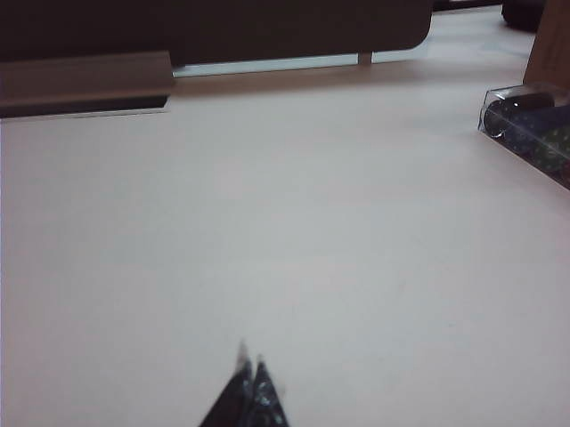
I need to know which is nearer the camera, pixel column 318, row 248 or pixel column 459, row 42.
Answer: pixel column 318, row 248
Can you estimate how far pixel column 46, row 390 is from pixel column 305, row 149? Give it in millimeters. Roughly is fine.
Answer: around 334 millimetres
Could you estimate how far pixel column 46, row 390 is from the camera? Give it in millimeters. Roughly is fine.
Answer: around 237 millimetres
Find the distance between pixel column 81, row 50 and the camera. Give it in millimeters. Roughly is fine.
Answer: around 639 millimetres
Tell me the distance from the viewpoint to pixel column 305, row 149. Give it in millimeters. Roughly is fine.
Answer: around 470 millimetres
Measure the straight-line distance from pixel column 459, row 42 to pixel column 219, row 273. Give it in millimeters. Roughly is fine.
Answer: around 746 millimetres
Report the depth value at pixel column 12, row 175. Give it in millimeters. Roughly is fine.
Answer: around 454 millimetres
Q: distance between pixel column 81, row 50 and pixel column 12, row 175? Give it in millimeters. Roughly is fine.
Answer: around 283 millimetres
